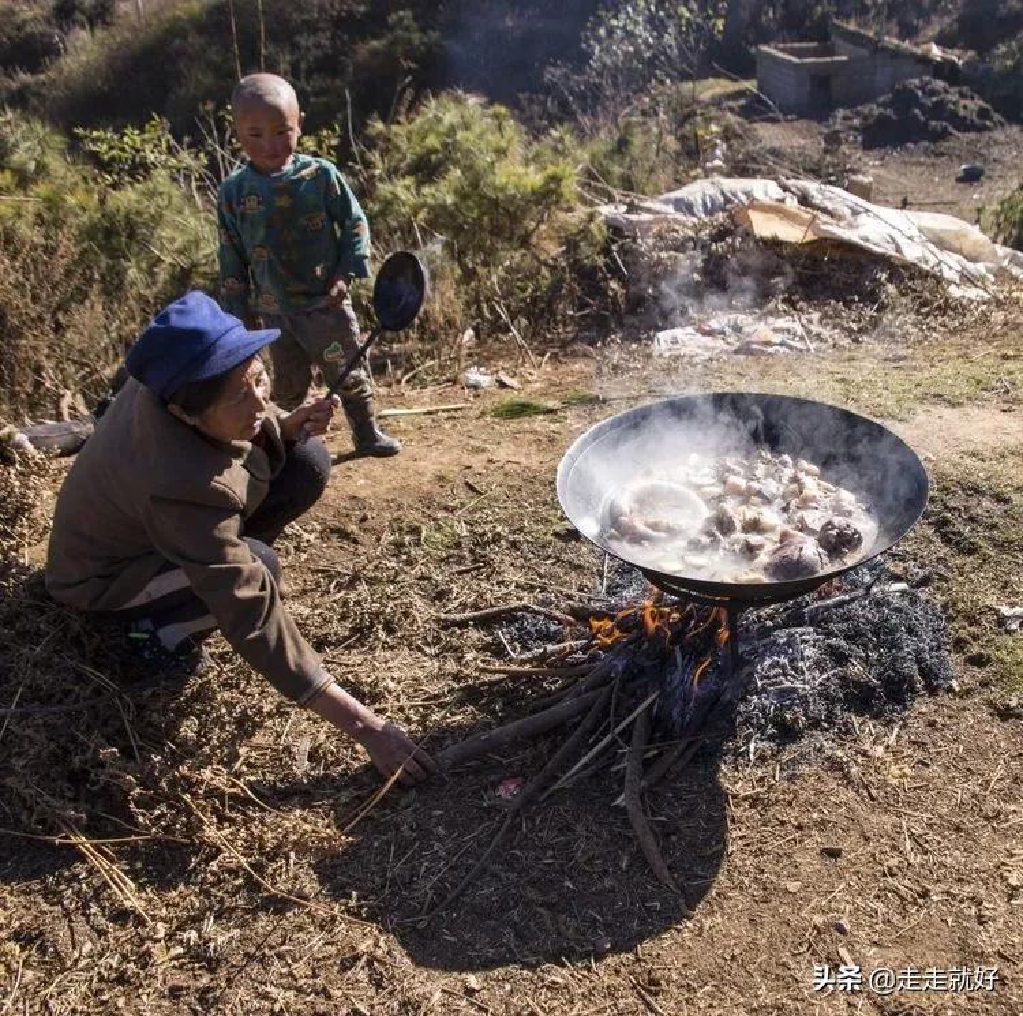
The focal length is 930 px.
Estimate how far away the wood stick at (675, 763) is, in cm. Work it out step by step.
Endpoints: (642, 784), (703, 739)
Physical size ≈ 24.8 cm
Apparent size = √((703 - 642)² + (784 - 739)²) = 76 px
Depth = focal length × physical size / apparent size = 930 × 24.8 / 76 = 303.5 cm
